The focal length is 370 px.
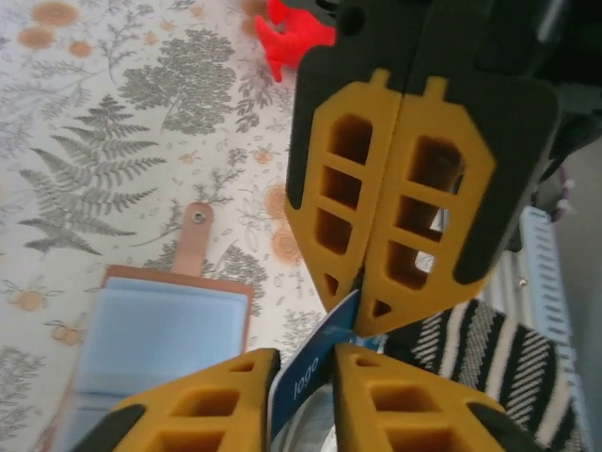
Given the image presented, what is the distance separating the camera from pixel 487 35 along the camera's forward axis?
61 millimetres

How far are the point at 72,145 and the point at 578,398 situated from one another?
0.468 meters

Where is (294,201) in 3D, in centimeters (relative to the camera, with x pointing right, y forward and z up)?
(-0.1, 9.7, 0.6)

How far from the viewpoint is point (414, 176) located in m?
0.078

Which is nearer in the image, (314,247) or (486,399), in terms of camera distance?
(486,399)

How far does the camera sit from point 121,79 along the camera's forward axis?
348mm

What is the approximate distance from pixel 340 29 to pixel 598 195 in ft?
1.703

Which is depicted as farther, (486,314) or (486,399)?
(486,314)

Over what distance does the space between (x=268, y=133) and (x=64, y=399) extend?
0.265m

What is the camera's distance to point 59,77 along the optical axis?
0.332 meters

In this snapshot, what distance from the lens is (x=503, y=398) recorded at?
27.5 centimetres

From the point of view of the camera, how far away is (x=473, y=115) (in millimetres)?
65

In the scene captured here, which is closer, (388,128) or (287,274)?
(388,128)

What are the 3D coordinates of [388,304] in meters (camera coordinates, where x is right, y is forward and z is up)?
(0.023, 0.093, -0.020)

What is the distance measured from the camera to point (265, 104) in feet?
1.242

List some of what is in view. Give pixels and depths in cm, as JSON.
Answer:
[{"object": "card holder", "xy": [161, 325], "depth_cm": 24.2}]

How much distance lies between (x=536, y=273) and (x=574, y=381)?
3.86 inches

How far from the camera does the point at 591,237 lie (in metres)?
0.409
